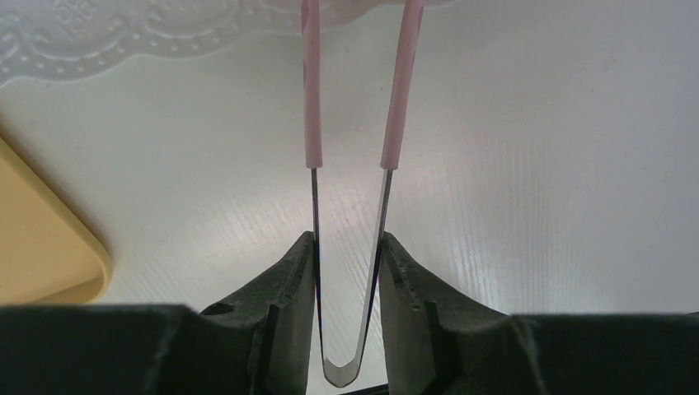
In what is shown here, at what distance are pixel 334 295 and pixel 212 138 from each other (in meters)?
0.14

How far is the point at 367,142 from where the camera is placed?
0.20 metres

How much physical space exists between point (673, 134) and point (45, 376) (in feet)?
0.94

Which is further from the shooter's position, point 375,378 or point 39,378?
point 375,378

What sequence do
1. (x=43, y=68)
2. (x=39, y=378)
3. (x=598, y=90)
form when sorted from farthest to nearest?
(x=598, y=90)
(x=43, y=68)
(x=39, y=378)

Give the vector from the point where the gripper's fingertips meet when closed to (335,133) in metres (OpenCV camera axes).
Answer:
(-0.008, -0.052, 0.049)

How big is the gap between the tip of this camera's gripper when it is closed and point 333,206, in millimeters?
73

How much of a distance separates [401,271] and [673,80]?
0.21 metres

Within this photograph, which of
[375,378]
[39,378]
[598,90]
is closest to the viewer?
[39,378]

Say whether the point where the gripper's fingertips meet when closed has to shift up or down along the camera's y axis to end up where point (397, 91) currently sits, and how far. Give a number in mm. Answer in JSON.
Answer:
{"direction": "up", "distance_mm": 72}

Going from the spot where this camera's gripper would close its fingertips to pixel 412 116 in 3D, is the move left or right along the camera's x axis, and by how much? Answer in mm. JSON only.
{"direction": "right", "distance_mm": 34}

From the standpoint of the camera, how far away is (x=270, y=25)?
0.555ft

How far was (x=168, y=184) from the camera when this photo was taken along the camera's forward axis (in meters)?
0.21

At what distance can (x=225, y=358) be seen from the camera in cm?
4.3

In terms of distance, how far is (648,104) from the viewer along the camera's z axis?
0.652 ft

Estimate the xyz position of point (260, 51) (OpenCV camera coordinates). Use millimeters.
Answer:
(-46, -72, 175)

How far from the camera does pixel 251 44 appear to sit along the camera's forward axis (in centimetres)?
17.3

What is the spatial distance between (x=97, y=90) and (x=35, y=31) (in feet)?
0.11

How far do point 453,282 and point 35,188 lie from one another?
0.893ft

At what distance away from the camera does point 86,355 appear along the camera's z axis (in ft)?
0.10

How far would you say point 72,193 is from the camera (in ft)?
0.68

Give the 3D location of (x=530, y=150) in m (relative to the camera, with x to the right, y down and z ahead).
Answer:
(0.105, -0.028, 0.209)

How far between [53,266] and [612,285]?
399 mm

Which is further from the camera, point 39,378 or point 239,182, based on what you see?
point 239,182

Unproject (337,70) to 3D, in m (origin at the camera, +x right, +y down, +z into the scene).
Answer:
(-0.008, -0.065, 0.181)

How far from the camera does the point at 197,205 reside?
0.22m

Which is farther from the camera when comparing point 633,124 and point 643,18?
point 633,124
